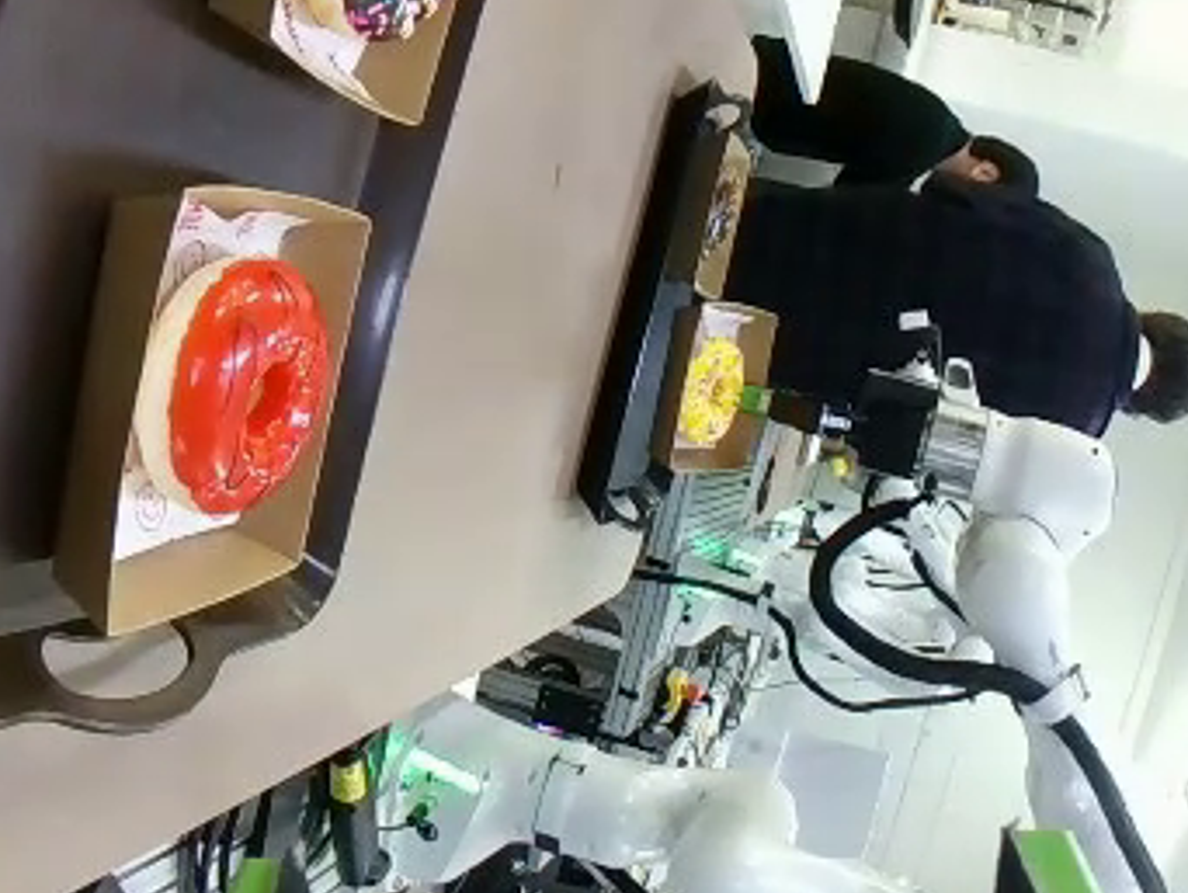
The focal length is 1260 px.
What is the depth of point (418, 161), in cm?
53.3
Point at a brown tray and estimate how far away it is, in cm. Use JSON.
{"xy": [99, 85], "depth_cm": 34.2}
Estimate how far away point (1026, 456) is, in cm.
106.0
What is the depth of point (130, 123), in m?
0.362
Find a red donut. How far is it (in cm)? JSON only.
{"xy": [237, 345], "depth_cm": 39.9}
